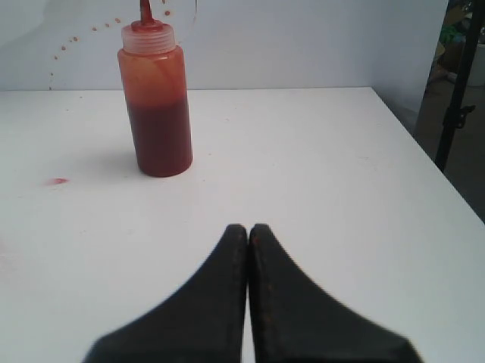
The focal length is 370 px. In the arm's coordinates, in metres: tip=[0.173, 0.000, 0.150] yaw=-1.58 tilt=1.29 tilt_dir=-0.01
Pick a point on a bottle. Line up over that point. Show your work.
Bottle: at (155, 99)
Spot straight below the gripper: below the picture
Error right in the picture ≈ -0.098 m
Error up in the picture ≈ 0.319 m
Picture right, in the arm's axes = (cos(yaw), sin(yaw)) = (cos(-1.58), sin(-1.58)) = (-0.009, -1.000)
Picture up, in the arm's axes = (-sin(yaw), cos(yaw)) = (1.000, -0.009)
Move = error right * picture right + error up * picture up = -0.098 * (-0.009, -1.000) + 0.319 * (1.000, -0.009) = (0.320, 0.095) m
New position = tip + move = (0.173, 0.000) + (0.320, 0.095) = (0.493, 0.095) m
Length of the move = sqrt(0.320^2 + 0.095^2) = 0.334 m
Lined up before the move (within 0.02 m)? 0.334 >= 0.02, so no
